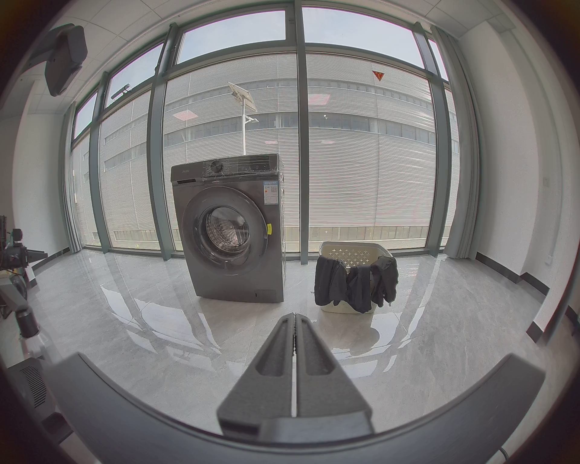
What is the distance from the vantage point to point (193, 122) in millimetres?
1158

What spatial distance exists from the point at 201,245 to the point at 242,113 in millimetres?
1159

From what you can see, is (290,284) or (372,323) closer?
(372,323)

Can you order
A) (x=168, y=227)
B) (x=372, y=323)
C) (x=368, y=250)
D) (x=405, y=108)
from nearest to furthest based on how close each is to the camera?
(x=372, y=323) < (x=368, y=250) < (x=405, y=108) < (x=168, y=227)

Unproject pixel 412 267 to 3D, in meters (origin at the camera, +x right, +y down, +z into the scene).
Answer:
(1.126, 0.329, 1.211)

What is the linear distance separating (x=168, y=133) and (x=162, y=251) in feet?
4.054

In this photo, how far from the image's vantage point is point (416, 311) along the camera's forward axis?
28.38 inches

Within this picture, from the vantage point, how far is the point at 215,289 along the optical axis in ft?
2.869

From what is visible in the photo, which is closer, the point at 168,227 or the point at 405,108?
the point at 405,108

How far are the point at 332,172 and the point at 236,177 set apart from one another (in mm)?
909

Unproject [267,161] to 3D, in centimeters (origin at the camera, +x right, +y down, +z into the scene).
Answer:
(-10.4, -31.6, 66.3)

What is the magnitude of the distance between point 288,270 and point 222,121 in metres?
1.451

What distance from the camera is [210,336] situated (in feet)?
2.105

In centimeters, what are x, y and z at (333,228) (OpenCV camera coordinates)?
(40.7, -3.5, 144.9)

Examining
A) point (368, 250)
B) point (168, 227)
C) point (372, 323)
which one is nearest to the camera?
point (372, 323)

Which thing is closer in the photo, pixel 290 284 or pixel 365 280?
pixel 365 280

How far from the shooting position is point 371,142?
3.942 ft

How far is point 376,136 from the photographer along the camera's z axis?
118.2 cm

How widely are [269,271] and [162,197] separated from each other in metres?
1.434

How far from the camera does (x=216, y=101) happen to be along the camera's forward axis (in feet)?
3.609

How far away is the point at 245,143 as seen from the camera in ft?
4.017

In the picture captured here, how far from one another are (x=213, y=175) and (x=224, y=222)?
0.251m

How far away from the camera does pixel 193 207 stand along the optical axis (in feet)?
2.365
